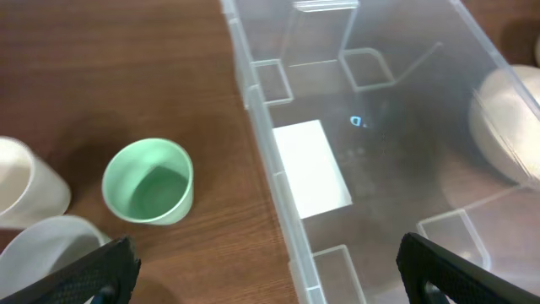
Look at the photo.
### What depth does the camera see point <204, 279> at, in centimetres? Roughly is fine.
~29 centimetres

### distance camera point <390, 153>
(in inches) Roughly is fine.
~15 inches

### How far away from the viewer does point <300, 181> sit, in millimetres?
~349 millimetres

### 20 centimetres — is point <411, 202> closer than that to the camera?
Nope

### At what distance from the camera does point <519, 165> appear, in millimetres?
~290 millimetres

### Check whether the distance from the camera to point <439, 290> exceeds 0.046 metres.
Yep

